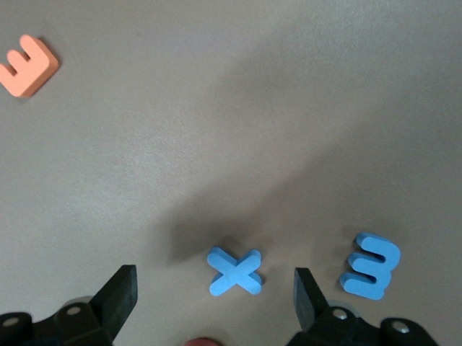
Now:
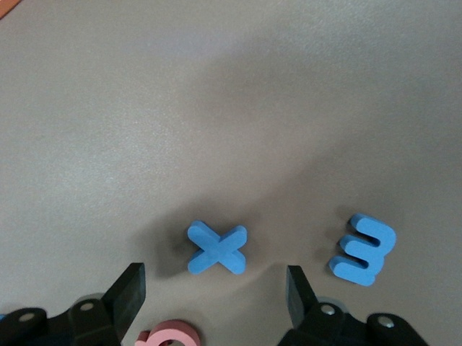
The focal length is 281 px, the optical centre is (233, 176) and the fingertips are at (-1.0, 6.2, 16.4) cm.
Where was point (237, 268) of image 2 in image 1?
[254, 289]
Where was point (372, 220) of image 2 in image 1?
[376, 238]
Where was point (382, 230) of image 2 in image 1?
[387, 247]
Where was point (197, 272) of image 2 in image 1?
[218, 294]
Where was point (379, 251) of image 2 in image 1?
[385, 267]
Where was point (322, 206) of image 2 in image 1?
[328, 227]
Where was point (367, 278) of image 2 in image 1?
[376, 292]
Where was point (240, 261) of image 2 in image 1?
[256, 282]
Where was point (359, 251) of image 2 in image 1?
[367, 268]
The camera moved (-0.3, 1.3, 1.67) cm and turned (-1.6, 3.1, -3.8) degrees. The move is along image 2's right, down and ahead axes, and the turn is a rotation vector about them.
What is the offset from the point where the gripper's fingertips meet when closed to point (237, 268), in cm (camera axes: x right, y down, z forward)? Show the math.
In image 1: (254, 289)
Lens distortion: small
Corrected for the turn = (254, 289) rotated by (1.6, -3.1, 3.8) degrees = (231, 280)
Disparity in y = 280 - 268 = 12 px
Pixels from centre = 280 - 176 = 104 px
Depth = (focal length * move down - pixels from centre * move ahead) / disparity = (281 * 1.3 - 104 * 1.67) / 12 = (365.3 - 173.68) / 12 = 191.62 / 12 = 16.0 cm
Right of the camera = (x - centre x) * depth / focal length = (237 - 233) * 16.0 / 281 = 0.2 cm
Down from the camera = (y - centre y) * depth / focal length = (268 - 176) * 16.0 / 281 = 5.2 cm
From the fingertips = (right, down, depth) - fingertips = (0.2, 5.2, 16.0) - (-1.0, 6.2, 16.4) = (1.2, -1.0, -0.4) cm
Would the fingertips close on that exact spot? yes
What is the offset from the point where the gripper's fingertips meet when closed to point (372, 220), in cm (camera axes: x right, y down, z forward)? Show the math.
In image 1: (376, 238)
Lens distortion: small
Corrected for the turn = (376, 238) rotated by (1.6, -3.1, 3.8) degrees = (353, 237)
Disparity in x = 353 - 372 = -19 px
Pixels from centre = 353 - 233 = 120 px
Depth = (focal length * move right - pixels from centre * move ahead) / disparity = (281 * (-0.3) - 120 * 1.67) / (-19) = (-84.3 - 200.4) / (-19) = -284.7 / (-19) = 15.0 cm
Right of the camera = (x - centre x) * depth / focal length = (372 - 233) * 15.0 / 281 = 7.4 cm
Down from the camera = (y - centre y) * depth / focal length = (220 - 176) * 15.0 / 281 = 2.3 cm
From the fingertips = (right, down, depth) - fingertips = (7.4, 2.3, 15.0) - (-1.0, 6.2, 16.4) = (8.4, -3.9, -1.4) cm
Would the fingertips close on that exact spot? no
